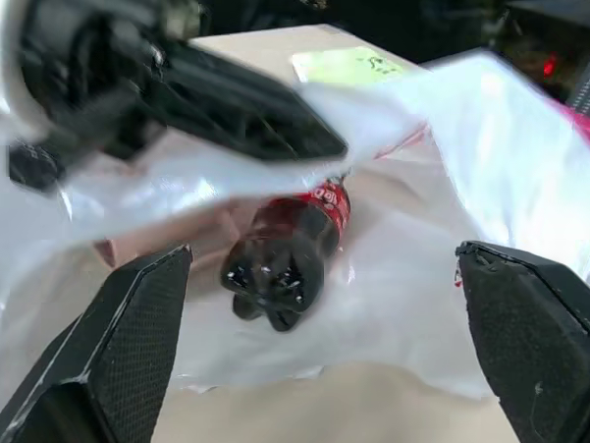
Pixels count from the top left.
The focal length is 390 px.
Operator: Please tell me the depth of the spot at pixel x=32, y=27 as seen from the camera. (in millimeters) Just the number.
Robot: 113
Operator: Quick one: the spot at pixel x=552, y=108 or the spot at pixel x=176, y=319, which is farther out from the camera?
Robot: spot at pixel x=552, y=108
Operator: Find the distance between the spot at pixel x=488, y=323 and the camera. (in millimeters) Just the number.
Robot: 85
Operator: I want the depth gap: how far behind the spot at pixel x=487, y=314 is the spot at pixel x=444, y=20, in millimeters? Just the number.
Robot: 799
Operator: Let me know the depth of the spot at pixel x=175, y=262. (in millimeters) Just the number.
Robot: 88
Operator: The spot at pixel x=488, y=323 from the spot at pixel x=444, y=20, distance, in millimeters? Just the number.
Robot: 980
